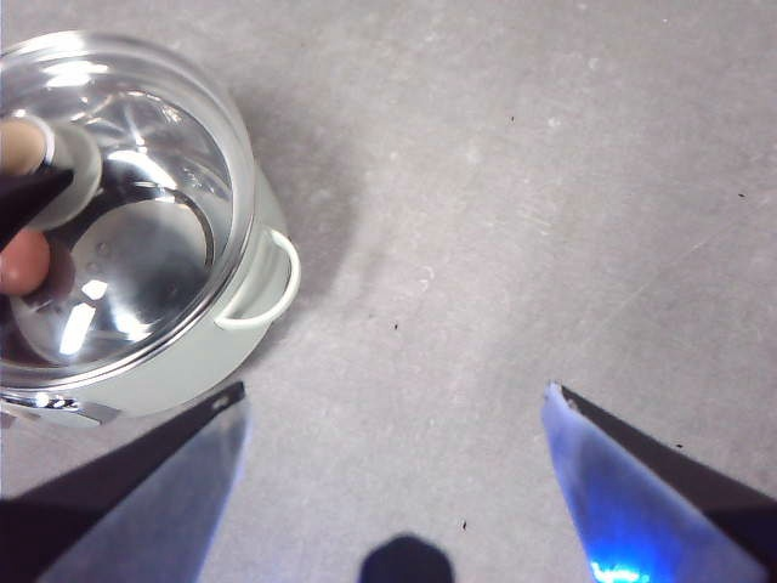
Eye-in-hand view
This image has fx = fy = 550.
Q: Give the distance from the end effector fingertips to the pot located at 225,352. [cm]
A: Distance is 28.4 centimetres.
Q: What's the horizontal offset of the reddish-brown egg located at 23,261 from the tool tip in this view, in cm?
A: Roughly 27.0 centimetres left for the reddish-brown egg located at 23,261.
Q: the depth at the reddish-brown egg located at 23,261, in cm?
A: Roughly 39.7 centimetres.
